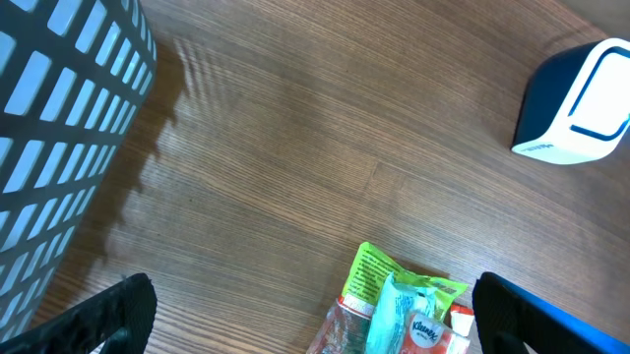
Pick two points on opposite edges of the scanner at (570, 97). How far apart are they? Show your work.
Actual span ~ 12.6 cm
Edges: (570, 49), (570, 163)
Span in the image = 163 - 49 = 114 px
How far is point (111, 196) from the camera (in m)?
0.307
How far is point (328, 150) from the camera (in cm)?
34.7
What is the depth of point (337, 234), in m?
0.351
